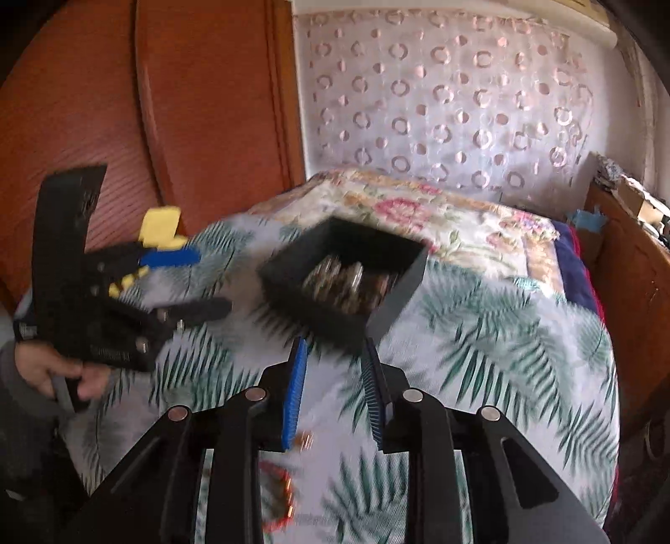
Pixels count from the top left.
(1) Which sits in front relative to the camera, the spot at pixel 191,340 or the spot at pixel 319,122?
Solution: The spot at pixel 191,340.
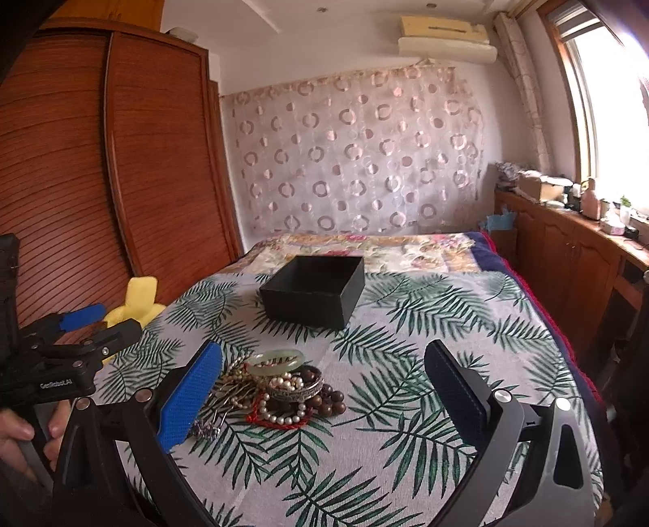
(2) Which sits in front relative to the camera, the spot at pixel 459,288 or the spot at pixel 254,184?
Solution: The spot at pixel 459,288.
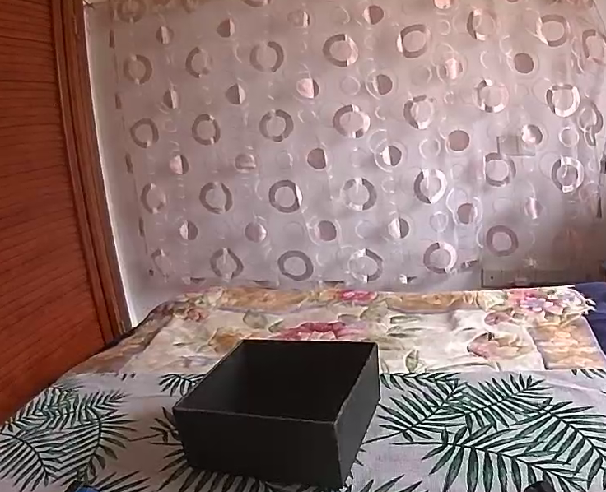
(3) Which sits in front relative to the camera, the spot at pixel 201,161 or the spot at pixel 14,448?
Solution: The spot at pixel 14,448.
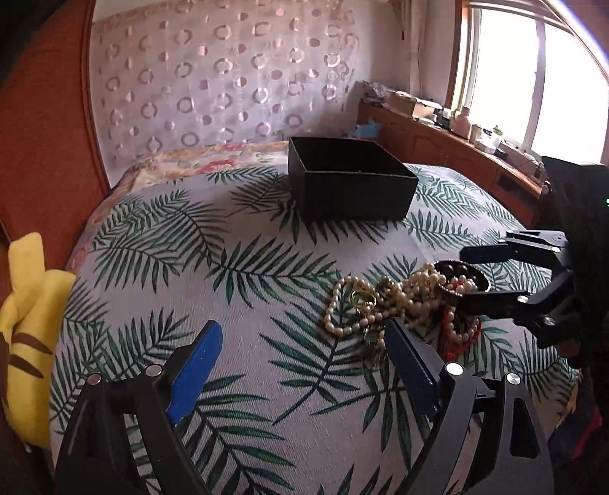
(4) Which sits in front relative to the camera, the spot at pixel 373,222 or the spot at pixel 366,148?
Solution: The spot at pixel 373,222.
